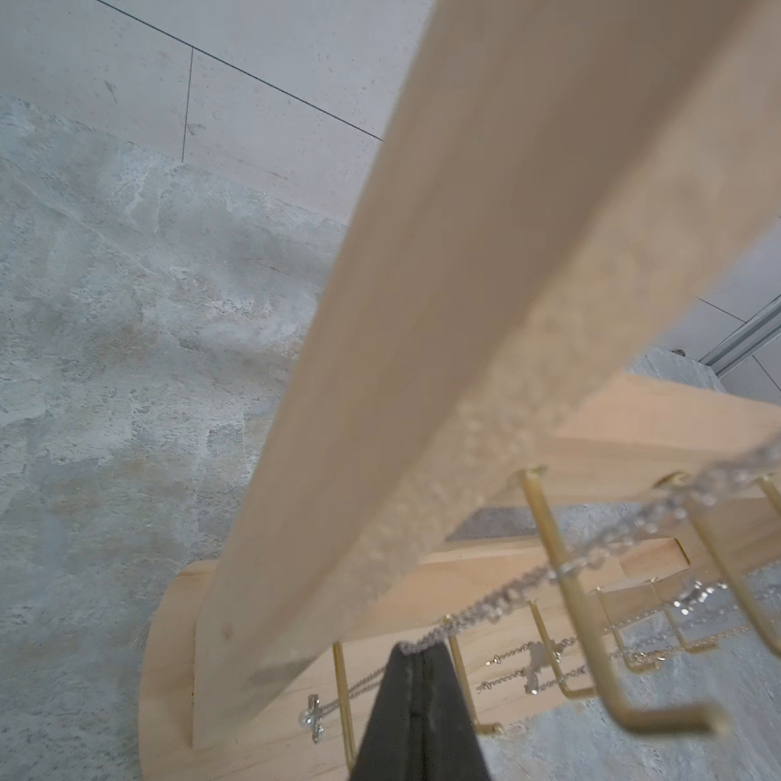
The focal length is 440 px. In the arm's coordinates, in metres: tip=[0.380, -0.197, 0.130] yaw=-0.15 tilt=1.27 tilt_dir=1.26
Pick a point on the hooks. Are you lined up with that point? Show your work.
Hooks: pixel (594, 648)
Going straight down, the gripper lands at: (285, 746)
Gap right in the image ≈ -0.003 m
Gap up in the image ≈ -0.013 m (as if seen from straight overhead; perspective puts the point's pixel above the landing spot)
Image right, in the arm's axes = (cos(yaw), sin(yaw)) = (cos(-0.15), sin(-0.15)) = (0.989, -0.149)
Image up, in the arm's axes = (-sin(yaw), cos(yaw)) = (0.149, 0.989)
Move = gap right * image right + gap up * image up = -0.003 * (0.989, -0.149) + (-0.013) * (0.149, 0.989) = (-0.005, -0.012) m
New position = tip + move = (0.380, -0.197) + (-0.005, -0.012) = (0.375, -0.209) m
Length of the move = sqrt((-0.005)^2 + (-0.012)^2) = 0.013 m
Lined up (within 0.02 m)? 0.013 < 0.02, so yes
